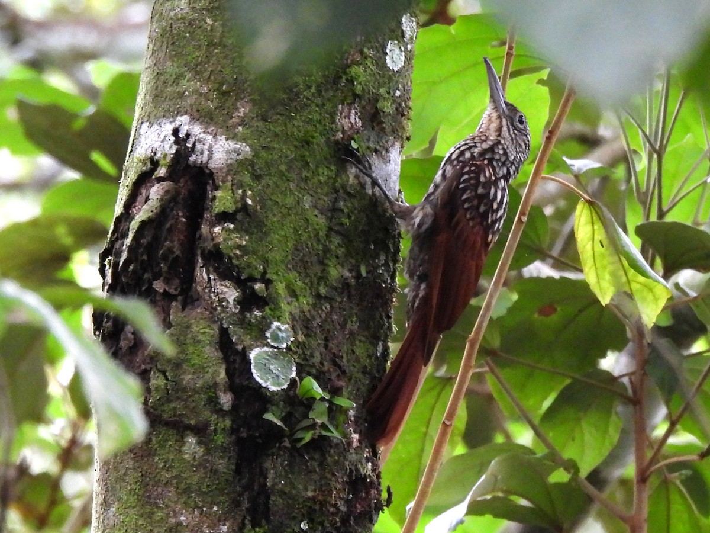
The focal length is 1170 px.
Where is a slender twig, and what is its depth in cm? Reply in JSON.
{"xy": [552, 448], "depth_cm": 69.9}
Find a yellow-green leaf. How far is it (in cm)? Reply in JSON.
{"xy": [617, 266], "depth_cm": 66.5}
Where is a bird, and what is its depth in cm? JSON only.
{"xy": [449, 248], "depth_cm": 79.0}
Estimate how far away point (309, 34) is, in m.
0.35
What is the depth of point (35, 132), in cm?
85.7
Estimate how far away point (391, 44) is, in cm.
66.9
